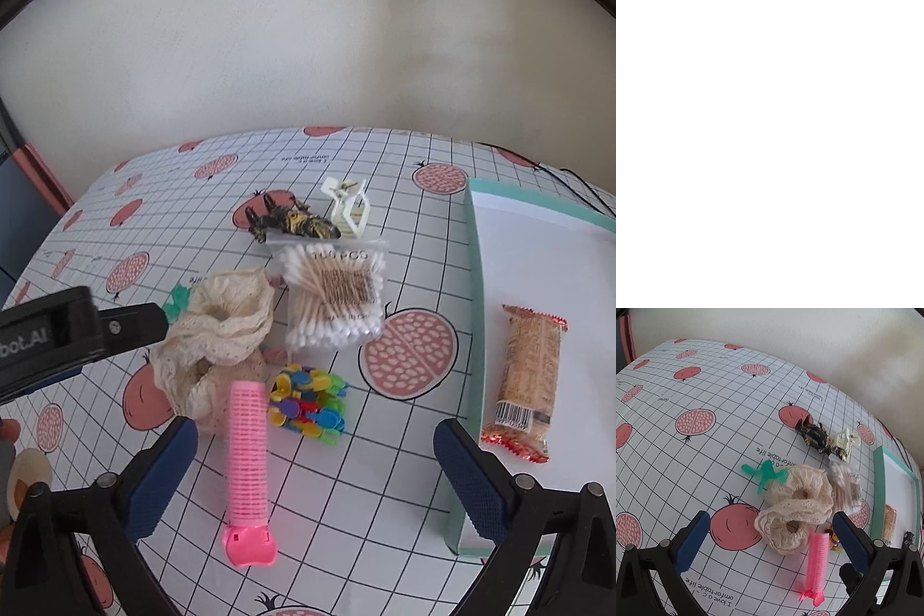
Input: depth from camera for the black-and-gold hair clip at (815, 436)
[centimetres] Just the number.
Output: 22.1
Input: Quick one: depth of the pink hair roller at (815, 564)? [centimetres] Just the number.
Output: 14.2
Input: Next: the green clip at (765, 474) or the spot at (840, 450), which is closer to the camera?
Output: green clip at (765, 474)
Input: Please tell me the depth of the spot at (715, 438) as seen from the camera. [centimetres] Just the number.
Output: 20.4
